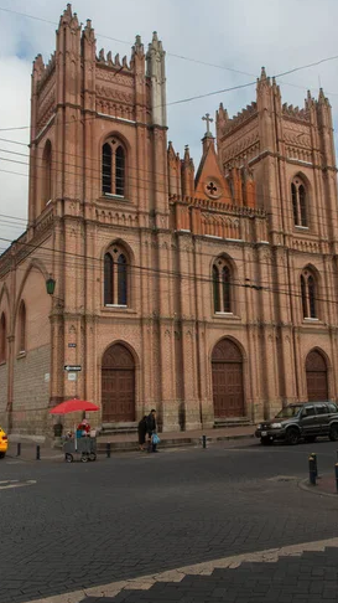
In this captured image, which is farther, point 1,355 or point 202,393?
point 1,355

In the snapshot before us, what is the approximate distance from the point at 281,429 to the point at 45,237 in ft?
50.8

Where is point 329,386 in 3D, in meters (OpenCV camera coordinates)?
(9.93, 5.23, 37.79)

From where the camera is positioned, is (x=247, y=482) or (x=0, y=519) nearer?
(x=0, y=519)

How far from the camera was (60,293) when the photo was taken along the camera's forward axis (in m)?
28.9

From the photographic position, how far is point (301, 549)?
7.33 meters

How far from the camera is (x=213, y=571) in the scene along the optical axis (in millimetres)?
6431

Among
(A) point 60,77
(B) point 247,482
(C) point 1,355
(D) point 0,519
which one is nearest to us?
(D) point 0,519

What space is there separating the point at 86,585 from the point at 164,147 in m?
30.0

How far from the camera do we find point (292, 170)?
39480 mm

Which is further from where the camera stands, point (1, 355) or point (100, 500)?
point (1, 355)

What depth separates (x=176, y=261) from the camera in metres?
33.3

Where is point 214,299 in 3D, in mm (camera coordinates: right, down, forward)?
(2601, -110, 34696)

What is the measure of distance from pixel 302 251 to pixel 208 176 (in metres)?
7.58

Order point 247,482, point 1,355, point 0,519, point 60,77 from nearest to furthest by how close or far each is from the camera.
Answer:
1. point 0,519
2. point 247,482
3. point 60,77
4. point 1,355

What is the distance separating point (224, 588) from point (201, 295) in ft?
91.3

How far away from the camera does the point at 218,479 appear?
14.0 meters

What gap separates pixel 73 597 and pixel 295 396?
3099 cm

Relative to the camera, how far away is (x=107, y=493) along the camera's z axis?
12312 mm

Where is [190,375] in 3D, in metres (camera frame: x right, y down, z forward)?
(1.10, 3.83, 32.04)

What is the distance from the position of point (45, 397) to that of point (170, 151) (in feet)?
51.0

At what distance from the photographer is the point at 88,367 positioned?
95.2 feet

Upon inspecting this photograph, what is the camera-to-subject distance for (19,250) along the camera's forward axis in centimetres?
3586
